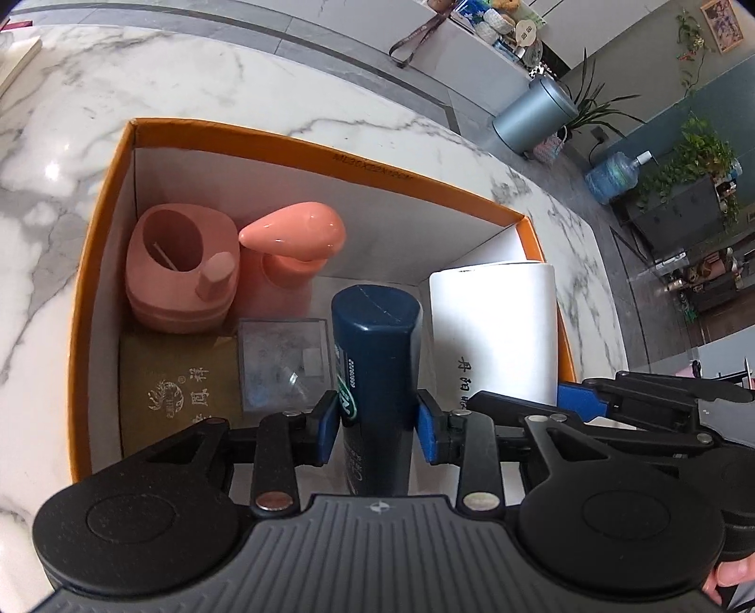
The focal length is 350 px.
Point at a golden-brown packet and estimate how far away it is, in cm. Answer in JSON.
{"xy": [174, 392], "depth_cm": 12.7}
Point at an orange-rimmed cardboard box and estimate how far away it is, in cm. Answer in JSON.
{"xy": [327, 159], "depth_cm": 12.7}
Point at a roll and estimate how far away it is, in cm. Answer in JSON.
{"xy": [495, 330], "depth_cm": 14.5}
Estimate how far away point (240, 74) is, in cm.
26.2
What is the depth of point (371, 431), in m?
0.117
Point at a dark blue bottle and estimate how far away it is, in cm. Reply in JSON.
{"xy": [378, 358], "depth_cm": 10.3}
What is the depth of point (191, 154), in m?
0.107
